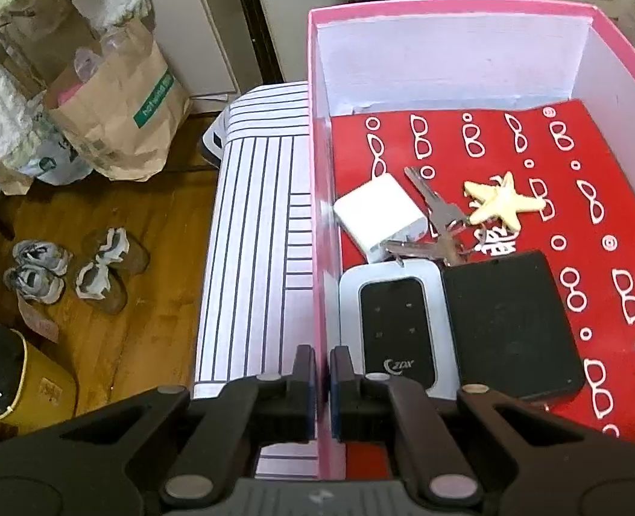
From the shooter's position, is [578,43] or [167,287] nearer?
[578,43]

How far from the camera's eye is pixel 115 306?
1.068m

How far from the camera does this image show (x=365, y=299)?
247 mm

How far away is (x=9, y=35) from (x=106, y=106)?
20.96 inches

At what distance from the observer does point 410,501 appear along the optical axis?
5.7 cm

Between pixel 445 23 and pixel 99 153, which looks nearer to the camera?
pixel 445 23

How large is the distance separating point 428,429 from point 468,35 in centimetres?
27.3

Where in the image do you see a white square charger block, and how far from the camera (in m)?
[382,220], 0.258 m

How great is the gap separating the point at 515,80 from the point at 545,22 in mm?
54

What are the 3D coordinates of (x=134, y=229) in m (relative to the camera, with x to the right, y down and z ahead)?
(-0.522, -0.079, 1.209)

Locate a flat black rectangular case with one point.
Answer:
(512, 326)

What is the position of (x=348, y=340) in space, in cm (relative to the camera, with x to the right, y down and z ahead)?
(1.6, 4.3, 23.4)

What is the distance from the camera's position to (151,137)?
101.8 cm

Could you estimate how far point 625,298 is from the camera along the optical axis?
21.3cm

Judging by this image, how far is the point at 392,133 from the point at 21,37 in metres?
1.273

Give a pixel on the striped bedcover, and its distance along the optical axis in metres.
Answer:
(246, 217), 0.312 metres

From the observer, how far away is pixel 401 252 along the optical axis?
25.1 centimetres

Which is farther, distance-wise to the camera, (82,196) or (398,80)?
(82,196)

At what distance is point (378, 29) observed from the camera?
0.266 m

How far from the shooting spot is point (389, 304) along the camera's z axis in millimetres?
242
